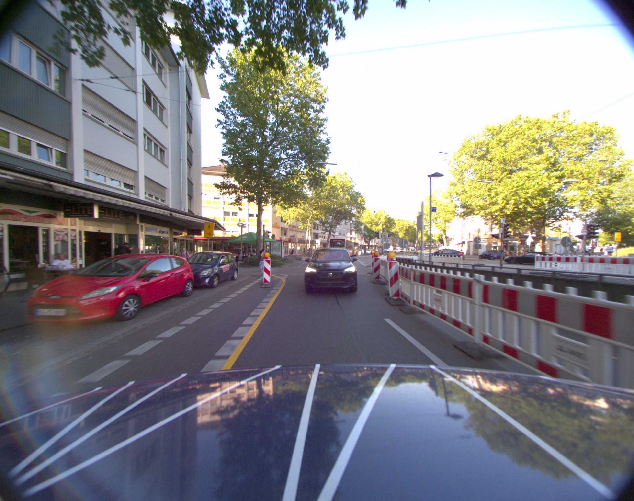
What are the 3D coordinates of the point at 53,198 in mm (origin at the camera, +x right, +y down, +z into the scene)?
(-9285, -1918, 7813)

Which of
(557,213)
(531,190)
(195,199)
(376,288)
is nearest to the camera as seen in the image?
(376,288)

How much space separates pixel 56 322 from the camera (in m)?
3.96

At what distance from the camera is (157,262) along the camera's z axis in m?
6.30

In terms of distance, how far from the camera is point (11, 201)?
289 inches

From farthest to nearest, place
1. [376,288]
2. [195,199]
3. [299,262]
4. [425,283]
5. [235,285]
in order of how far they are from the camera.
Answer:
[299,262] → [195,199] → [235,285] → [376,288] → [425,283]

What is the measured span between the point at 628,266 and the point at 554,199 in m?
35.7

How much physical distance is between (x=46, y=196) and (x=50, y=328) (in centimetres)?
649

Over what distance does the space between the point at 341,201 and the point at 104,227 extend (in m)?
40.4

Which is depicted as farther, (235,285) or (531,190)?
(531,190)

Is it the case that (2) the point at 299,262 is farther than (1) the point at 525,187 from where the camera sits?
No

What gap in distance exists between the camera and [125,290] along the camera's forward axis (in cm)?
498

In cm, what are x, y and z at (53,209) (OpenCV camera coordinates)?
(-1013, -168, 853)

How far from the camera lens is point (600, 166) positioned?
3019 cm

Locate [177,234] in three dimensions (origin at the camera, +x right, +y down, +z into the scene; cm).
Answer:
(-1278, -167, 2018)

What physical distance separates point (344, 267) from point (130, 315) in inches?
235

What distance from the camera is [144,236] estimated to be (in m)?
13.0

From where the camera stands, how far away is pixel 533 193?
94.8 ft

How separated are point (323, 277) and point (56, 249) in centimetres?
1052

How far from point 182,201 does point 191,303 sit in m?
12.7

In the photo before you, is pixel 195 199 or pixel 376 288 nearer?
pixel 376 288

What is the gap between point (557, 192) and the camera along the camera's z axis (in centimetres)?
3528

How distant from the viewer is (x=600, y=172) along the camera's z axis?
32060 millimetres
